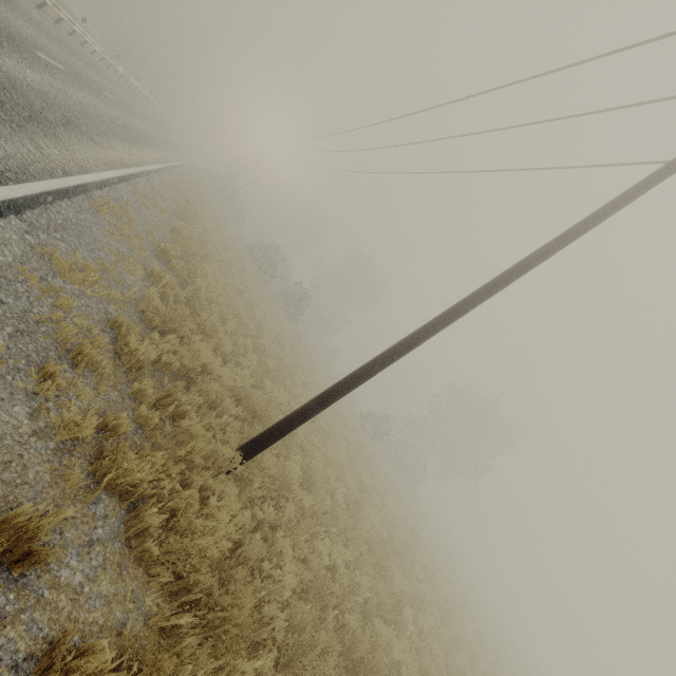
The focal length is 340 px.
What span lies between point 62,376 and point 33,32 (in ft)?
48.9

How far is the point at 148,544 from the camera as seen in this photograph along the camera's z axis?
3.40m

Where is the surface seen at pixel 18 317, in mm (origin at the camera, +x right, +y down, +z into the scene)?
(-3661, -236, 3873)

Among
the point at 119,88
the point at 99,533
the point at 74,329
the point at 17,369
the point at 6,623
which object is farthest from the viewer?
the point at 119,88

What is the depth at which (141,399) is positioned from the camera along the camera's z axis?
4.92 m

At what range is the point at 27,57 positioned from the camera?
913cm

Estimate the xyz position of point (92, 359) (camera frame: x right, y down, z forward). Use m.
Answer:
(-3.12, 0.28, 4.30)

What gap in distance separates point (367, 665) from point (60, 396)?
19.9 feet

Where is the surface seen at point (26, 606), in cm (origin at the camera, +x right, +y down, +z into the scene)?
(-219, 190, 238)

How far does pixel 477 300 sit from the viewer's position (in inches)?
223

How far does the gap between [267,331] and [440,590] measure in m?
13.9

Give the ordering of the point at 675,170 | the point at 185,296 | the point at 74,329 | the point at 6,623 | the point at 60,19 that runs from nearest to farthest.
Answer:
the point at 6,623 < the point at 74,329 < the point at 675,170 < the point at 185,296 < the point at 60,19

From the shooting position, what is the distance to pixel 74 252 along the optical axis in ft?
18.7

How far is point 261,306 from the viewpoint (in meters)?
19.4

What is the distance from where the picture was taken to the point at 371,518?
1237 cm

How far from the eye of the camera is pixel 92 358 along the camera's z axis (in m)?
4.29

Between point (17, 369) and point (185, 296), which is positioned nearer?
point (17, 369)

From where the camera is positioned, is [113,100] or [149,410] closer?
[149,410]

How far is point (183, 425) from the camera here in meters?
4.50

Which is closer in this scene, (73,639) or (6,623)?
(6,623)
